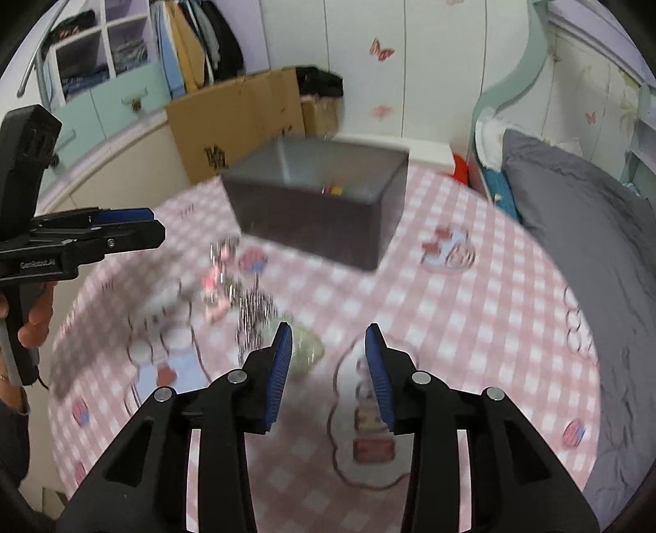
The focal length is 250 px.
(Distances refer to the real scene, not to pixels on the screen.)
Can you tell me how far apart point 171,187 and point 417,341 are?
3.593 feet

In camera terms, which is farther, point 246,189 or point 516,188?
point 516,188

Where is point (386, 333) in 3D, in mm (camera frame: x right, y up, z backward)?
(39, -43, -159)

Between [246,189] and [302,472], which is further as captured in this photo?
[246,189]

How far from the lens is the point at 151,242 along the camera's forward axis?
132mm

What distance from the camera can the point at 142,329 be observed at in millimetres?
173

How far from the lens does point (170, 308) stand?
0.19m

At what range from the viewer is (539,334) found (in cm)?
13.8

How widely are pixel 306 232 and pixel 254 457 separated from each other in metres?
0.16

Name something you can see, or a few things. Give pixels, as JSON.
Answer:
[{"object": "grey blanket", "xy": [574, 213]}]

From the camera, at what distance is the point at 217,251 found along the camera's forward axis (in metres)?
0.23

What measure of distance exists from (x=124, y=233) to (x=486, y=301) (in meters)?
0.25

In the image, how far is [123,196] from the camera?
2.217 ft

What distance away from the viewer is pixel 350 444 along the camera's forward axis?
0.11 metres

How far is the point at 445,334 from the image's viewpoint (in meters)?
0.15

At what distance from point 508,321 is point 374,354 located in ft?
0.41

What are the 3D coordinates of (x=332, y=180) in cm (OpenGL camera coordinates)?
(0.5, 9.2, -25.6)

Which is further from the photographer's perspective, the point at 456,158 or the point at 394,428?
the point at 456,158
